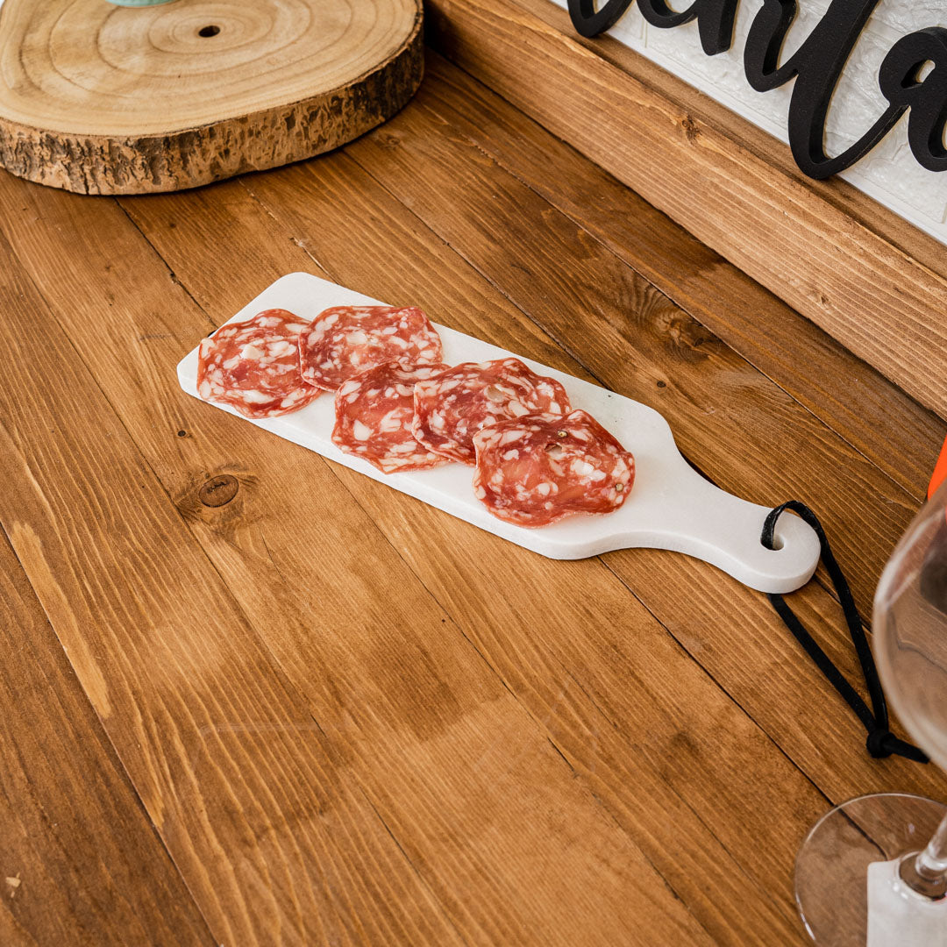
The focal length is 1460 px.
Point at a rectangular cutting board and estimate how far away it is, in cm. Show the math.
Pixel: (637, 424)
Edge pixels: (196, 348), (816, 561)
Size in pixels = √((816 − 196)² + (561 − 348)²) = 656 px
Actual size ≈ 27.7 cm
Distance from the camera = focal length × actual size / size in pixels = 1460 × 27.7 / 656 = 61.6 cm
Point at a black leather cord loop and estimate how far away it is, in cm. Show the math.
Pixel: (824, 663)
Edge pixels: (780, 506), (890, 754)
Size in pixels = √((890 − 780)² + (754 − 506)²) = 271 px
Actual size ≈ 10.6 cm
Distance from the camera = focal length × actual size / size in pixels = 1460 × 10.6 / 271 = 57.1 cm
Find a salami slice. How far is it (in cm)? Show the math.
Pixel: (549, 468)
Edge pixels: (477, 468), (632, 468)
Size in pixels = 632 − 477 = 155 px
Actual size ≈ 6.5 cm
Distance from the camera = focal length × actual size / size in pixels = 1460 × 6.5 / 155 = 61.2 cm
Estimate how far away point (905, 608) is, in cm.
42.6
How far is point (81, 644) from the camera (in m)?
0.59
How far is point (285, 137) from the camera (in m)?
0.80
